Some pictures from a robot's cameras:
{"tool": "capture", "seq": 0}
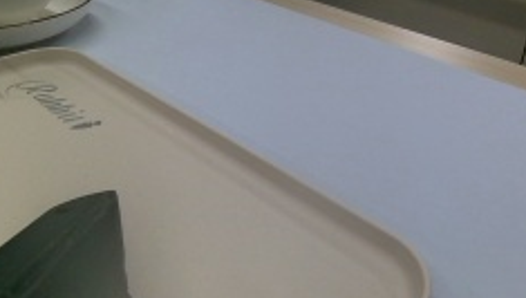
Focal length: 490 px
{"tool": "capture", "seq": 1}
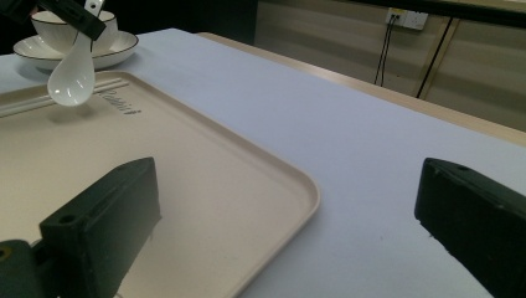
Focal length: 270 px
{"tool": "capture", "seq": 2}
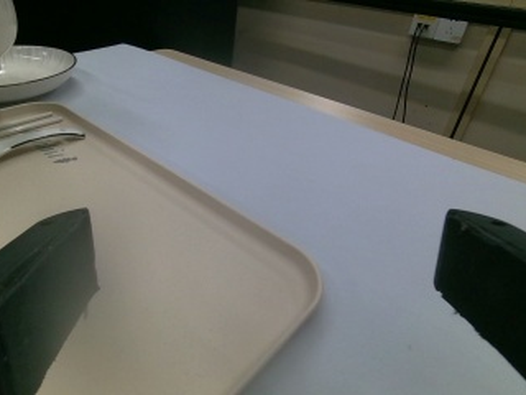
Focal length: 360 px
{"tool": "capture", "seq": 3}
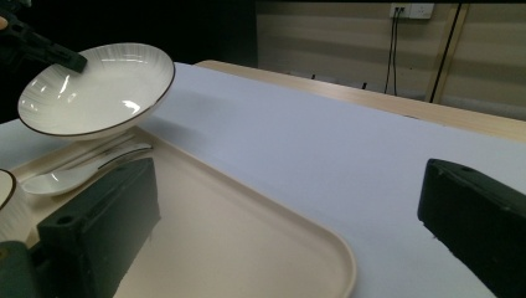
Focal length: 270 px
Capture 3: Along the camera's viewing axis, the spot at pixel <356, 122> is 0.368 m out.
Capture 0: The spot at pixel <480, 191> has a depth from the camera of 0.282 m.
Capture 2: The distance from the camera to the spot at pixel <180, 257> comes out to 0.228 m.
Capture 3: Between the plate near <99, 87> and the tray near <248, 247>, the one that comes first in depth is the tray.
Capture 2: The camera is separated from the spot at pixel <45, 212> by 0.248 m.
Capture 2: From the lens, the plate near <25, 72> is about 0.475 m away.
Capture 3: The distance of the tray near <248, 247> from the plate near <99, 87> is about 0.311 m.
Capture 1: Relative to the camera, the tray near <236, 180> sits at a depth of 0.244 m.
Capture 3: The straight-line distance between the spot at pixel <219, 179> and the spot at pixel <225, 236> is 0.071 m.
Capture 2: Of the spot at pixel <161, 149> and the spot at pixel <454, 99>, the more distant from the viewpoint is the spot at pixel <454, 99>.
